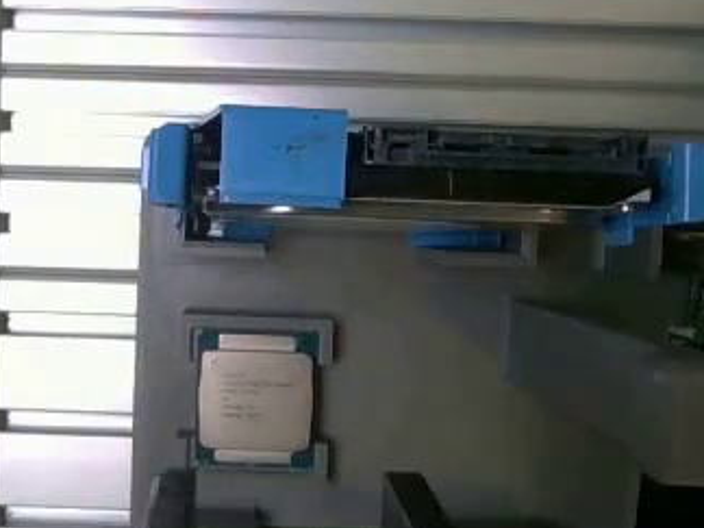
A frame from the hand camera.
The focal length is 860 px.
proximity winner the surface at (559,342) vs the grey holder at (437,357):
The surface at (559,342).
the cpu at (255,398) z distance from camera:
31.8 centimeters.
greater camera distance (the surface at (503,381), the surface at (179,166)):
The surface at (503,381).
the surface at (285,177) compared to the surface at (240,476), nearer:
The surface at (285,177).
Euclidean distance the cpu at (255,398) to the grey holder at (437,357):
7.3 centimeters.
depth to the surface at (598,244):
34.4 centimeters.
